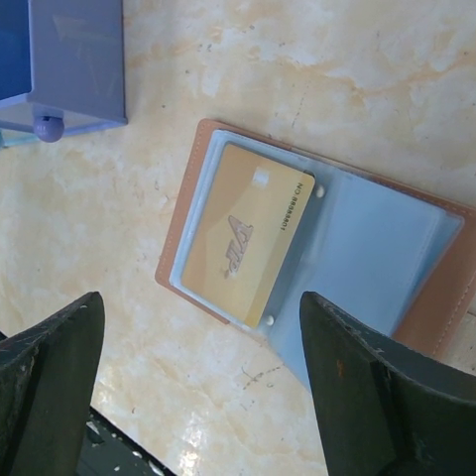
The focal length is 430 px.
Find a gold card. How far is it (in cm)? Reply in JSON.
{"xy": [261, 190], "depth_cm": 22.0}
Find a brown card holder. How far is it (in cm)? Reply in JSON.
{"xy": [424, 331], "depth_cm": 19.0}
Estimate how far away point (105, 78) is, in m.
0.27
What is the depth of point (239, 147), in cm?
22.6
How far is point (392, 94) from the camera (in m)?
0.19
